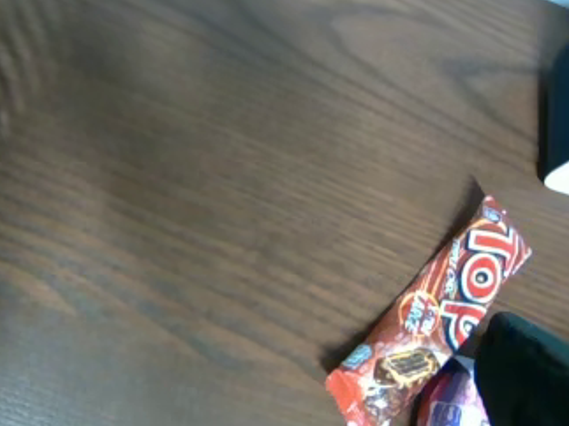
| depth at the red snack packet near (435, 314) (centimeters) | 35 |
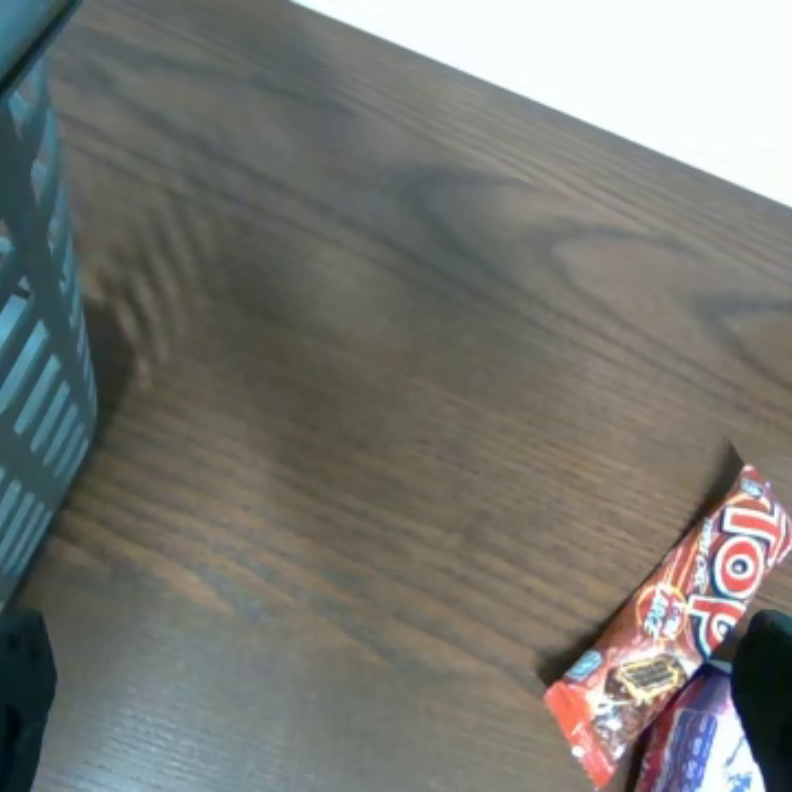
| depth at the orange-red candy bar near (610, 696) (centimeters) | 33 |
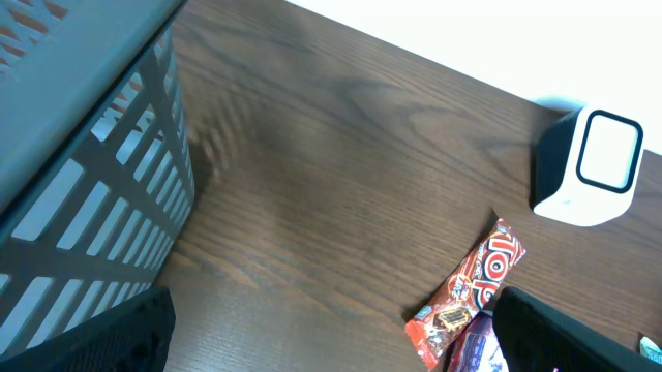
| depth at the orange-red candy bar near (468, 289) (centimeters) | 35 |
